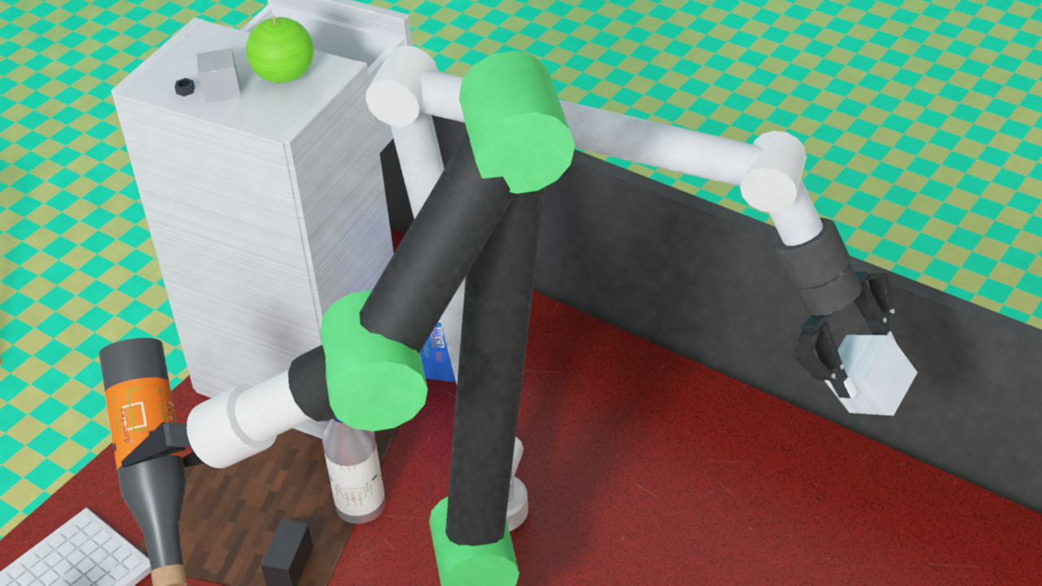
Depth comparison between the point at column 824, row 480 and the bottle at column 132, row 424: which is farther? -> the point at column 824, row 480
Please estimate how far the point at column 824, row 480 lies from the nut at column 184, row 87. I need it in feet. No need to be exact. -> 3 ft
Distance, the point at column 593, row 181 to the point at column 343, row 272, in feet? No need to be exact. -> 1 ft
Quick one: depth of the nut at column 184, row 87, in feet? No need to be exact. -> 6 ft
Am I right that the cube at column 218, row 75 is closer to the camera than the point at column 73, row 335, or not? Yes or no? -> yes
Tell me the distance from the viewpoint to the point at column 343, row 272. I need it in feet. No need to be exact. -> 6 ft
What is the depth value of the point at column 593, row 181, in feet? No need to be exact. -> 7 ft
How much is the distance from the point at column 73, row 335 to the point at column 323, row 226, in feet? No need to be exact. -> 6 ft
